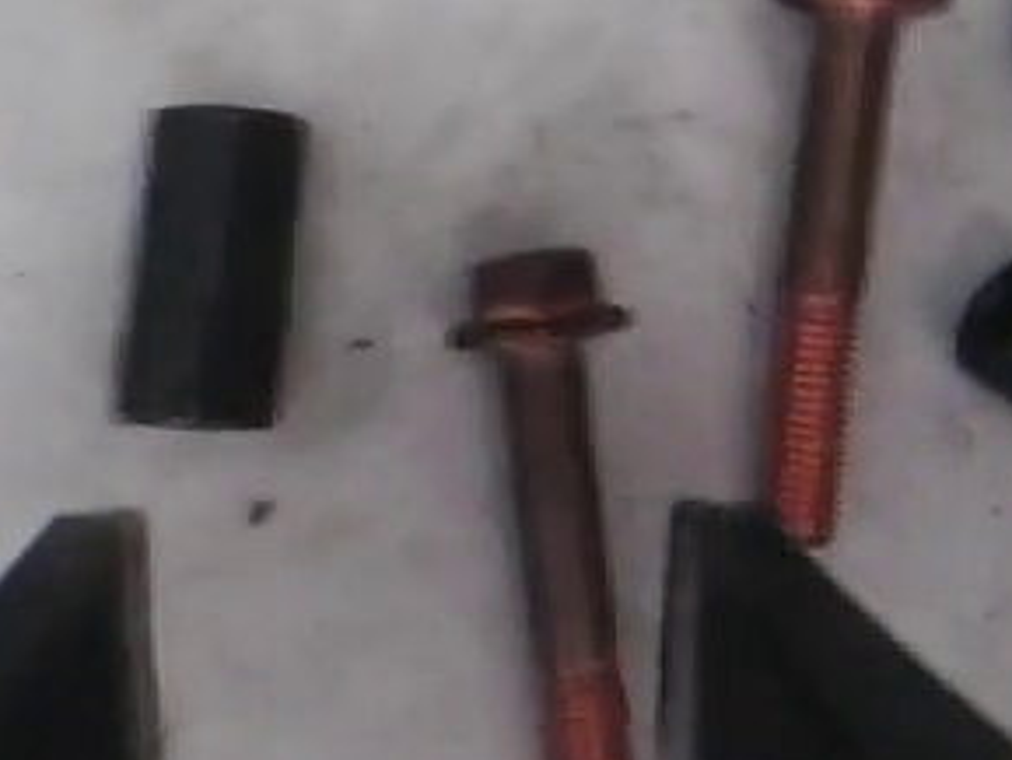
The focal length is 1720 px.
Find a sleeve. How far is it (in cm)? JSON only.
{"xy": [208, 267], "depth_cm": 18.7}
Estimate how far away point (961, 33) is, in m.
0.23
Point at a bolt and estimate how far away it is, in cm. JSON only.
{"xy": [548, 576], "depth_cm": 19.4}
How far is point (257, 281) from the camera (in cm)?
18.9
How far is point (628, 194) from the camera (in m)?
0.21
